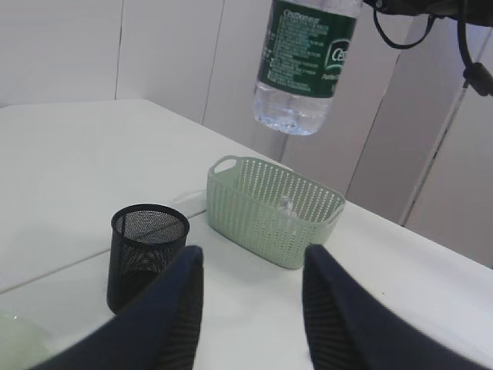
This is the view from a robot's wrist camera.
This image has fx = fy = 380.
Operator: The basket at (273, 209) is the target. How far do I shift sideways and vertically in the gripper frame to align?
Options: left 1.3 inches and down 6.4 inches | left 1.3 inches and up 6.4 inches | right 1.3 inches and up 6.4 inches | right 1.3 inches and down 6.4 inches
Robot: right 1.3 inches and down 6.4 inches
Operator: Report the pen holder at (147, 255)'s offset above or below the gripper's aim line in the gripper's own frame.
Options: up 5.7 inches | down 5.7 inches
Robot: down 5.7 inches
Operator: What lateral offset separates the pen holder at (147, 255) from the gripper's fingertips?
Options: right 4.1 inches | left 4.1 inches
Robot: left 4.1 inches
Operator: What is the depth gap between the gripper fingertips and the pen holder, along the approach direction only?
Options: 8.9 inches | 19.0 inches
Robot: 8.9 inches
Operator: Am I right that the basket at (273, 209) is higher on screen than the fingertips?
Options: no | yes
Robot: yes
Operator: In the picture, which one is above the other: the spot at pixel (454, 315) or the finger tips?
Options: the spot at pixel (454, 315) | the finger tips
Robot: the finger tips
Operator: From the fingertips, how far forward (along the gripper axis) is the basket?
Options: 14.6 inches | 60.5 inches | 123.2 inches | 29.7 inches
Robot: 14.6 inches
